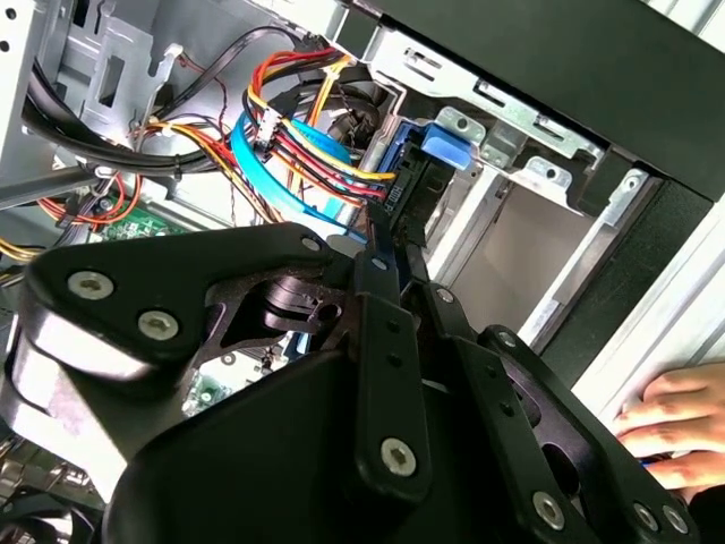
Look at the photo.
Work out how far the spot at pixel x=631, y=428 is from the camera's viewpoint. ~0.362 m
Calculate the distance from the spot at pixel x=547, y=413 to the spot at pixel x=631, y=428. ~0.331 m
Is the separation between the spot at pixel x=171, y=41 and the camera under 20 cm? no
